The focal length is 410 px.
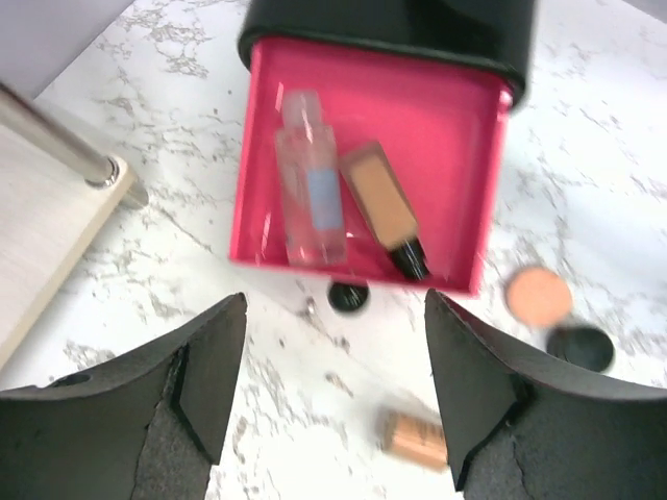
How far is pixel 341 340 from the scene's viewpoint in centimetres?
38.7

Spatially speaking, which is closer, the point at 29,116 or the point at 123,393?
the point at 123,393

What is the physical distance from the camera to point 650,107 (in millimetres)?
442

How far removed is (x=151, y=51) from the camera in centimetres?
46.0

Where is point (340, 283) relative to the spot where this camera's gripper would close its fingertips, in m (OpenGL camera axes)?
(0.002, -0.003, -0.134)

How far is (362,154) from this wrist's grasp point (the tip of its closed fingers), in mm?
153

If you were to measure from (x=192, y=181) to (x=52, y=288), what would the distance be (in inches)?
6.29

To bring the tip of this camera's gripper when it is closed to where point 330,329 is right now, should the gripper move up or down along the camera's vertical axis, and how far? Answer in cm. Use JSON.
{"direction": "down", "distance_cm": 5.5}

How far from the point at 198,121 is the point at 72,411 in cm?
43.5

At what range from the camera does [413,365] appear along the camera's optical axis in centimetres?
38.1

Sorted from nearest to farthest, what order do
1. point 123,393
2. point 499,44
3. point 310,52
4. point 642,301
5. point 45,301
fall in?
point 123,393
point 499,44
point 310,52
point 45,301
point 642,301

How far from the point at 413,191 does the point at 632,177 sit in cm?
28.5

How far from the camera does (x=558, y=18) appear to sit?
0.47 metres

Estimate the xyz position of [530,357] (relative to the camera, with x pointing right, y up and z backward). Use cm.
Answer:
(4.1, -2.3, -8.8)

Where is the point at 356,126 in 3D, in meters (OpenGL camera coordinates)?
(0.013, 0.092, -0.298)

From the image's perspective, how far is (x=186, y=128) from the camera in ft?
1.44

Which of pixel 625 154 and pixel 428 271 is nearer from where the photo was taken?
pixel 428 271

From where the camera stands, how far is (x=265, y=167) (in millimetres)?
299

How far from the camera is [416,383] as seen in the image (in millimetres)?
377

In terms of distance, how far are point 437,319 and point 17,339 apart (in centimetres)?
36.2

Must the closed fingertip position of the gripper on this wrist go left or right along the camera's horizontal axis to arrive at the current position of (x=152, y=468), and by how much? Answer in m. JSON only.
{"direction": "left", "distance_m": 0.034}

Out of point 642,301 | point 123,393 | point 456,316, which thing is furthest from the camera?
point 642,301

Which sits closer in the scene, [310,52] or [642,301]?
[310,52]

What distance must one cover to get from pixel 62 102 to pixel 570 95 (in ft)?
1.84

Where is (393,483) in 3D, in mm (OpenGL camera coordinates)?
(47, -205, -358)

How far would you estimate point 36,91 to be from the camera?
1.460 ft

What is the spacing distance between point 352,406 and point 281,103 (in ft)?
0.88
